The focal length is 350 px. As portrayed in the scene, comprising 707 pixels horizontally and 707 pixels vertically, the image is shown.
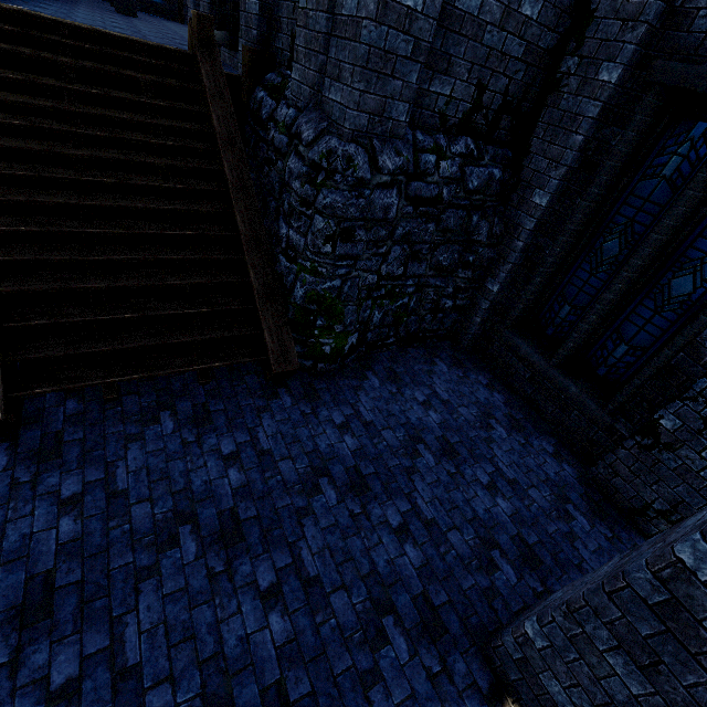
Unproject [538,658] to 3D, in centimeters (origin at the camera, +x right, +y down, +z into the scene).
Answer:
(143, 236, 273)

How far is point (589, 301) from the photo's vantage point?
214 inches

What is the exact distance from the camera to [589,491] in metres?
5.05

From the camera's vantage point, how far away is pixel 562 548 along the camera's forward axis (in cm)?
427

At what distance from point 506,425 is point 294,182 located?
4.80 m

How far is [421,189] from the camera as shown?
476 cm

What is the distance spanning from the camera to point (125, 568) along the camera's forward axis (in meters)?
3.12

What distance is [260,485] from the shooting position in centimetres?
397

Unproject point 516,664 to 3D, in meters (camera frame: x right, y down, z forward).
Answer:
(1.35, 2.58, 2.93)

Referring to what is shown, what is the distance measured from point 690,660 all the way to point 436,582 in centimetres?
212

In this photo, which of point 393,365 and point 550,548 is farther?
point 393,365

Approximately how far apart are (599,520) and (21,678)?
6.03 meters

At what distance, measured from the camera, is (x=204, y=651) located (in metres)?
2.84

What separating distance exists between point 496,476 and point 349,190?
4206mm

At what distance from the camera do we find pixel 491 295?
6.22 m

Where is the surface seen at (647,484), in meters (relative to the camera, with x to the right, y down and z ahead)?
(3.79, 1.68, 4.55)

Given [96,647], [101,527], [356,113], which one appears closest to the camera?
[96,647]

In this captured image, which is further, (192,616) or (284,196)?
(284,196)

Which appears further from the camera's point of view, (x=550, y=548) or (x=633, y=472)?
(x=633, y=472)

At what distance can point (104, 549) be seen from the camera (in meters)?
3.18

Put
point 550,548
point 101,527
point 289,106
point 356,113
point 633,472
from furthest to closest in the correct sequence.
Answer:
point 289,106 → point 633,472 → point 550,548 → point 356,113 → point 101,527

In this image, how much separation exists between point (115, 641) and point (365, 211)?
15.9 ft

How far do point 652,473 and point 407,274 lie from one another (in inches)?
165
